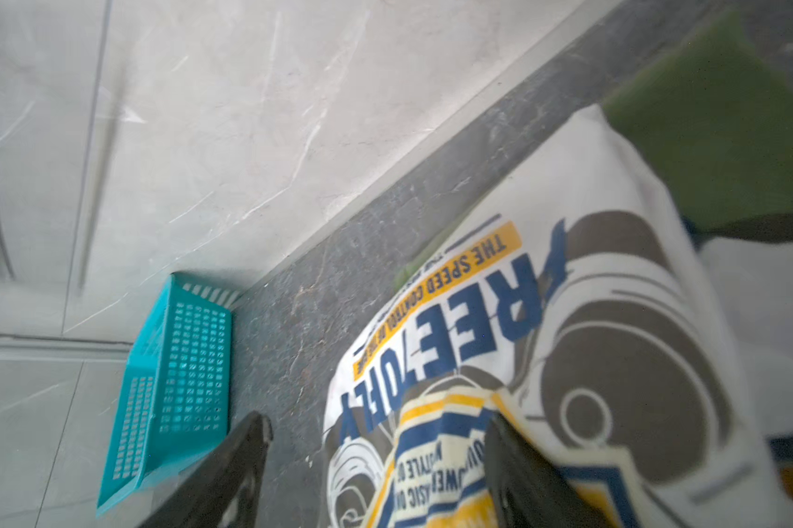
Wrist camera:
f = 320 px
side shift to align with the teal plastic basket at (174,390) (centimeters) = left 26.1
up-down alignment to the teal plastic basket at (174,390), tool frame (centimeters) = down 25.4
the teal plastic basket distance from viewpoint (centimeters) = 41.1
